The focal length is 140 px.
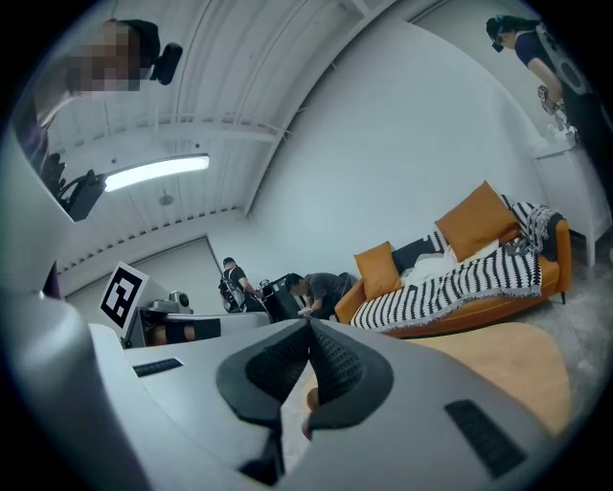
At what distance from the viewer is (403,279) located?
3.917ft

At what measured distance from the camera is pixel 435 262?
990 mm

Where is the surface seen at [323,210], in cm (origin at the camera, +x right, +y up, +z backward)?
(17.3, 48.5, -186.6)

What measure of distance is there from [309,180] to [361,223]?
0.907 meters

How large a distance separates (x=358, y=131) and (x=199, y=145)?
1917 millimetres

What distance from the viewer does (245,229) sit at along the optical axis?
3115 millimetres

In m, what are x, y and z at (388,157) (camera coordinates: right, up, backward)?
(0.738, 0.848, -1.149)

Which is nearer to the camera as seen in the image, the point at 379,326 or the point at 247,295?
the point at 379,326

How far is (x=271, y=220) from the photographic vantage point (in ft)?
8.958

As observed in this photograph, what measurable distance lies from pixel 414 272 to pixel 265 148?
2541 millimetres

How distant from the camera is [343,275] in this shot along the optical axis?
1.837 metres

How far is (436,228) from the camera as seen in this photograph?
1.057 m

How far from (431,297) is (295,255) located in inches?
81.75

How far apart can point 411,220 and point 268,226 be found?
2465 millimetres

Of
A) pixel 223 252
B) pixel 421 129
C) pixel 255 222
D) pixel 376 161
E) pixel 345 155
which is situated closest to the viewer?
pixel 421 129

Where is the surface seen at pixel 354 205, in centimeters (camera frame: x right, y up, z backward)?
(50.1, 46.8, -155.6)

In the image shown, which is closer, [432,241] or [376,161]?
[432,241]

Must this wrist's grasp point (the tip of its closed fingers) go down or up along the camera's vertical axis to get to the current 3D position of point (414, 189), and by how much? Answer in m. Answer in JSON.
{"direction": "up", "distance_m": 0.577}

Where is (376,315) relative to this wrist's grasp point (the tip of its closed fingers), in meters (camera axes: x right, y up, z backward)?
(0.537, -0.490, -0.929)

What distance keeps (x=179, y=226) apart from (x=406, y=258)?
3735mm

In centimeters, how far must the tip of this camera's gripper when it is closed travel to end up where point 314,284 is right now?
155.7

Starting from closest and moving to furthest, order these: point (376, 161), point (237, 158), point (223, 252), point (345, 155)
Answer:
point (376, 161) < point (345, 155) < point (237, 158) < point (223, 252)

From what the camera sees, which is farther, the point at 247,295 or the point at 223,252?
the point at 223,252

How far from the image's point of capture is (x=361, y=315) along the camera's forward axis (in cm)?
118.2

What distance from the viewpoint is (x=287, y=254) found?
2709 millimetres

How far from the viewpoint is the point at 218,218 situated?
9.376ft

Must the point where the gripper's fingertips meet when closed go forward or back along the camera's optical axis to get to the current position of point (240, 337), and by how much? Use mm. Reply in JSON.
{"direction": "back", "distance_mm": 29}
